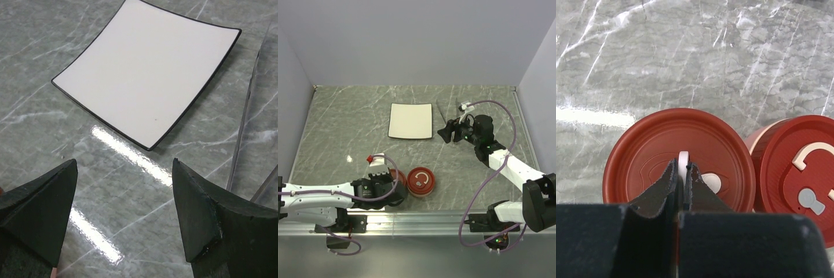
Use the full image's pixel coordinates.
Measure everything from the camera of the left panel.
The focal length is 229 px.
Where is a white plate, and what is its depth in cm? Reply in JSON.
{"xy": [150, 76], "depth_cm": 34.1}
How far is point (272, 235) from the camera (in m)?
0.047
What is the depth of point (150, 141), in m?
0.293
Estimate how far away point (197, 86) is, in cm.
31.0
